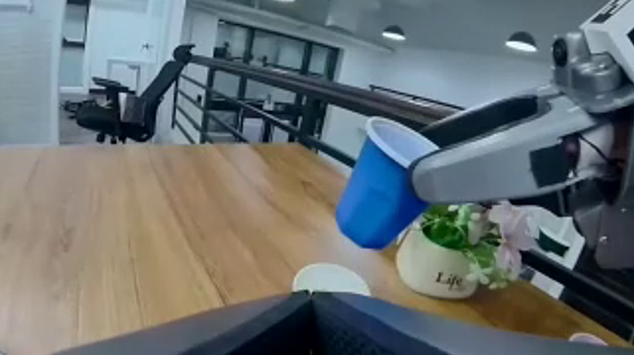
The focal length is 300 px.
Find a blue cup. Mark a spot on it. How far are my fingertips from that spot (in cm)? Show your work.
Where the fingertips would meet: pixel (326, 291), depth ≈ 11.0 cm
Blue cup: pixel (378, 184), depth ≈ 18.1 cm
Ahead = object depth − fingertip depth = 18.1 − 11.0 = 7.1 cm
Right of the fingertips ≈ 3.6 cm
Down from the fingertips ≈ -3.5 cm
Distance = √(ahead² + right² + down²) = √(7.1² + 3.6² + (-3.5)²) = 8.7 cm
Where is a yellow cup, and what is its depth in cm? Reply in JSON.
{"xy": [326, 281], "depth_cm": 29.4}
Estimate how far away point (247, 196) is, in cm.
58.8
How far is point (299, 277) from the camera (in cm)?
28.2
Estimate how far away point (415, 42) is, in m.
5.60
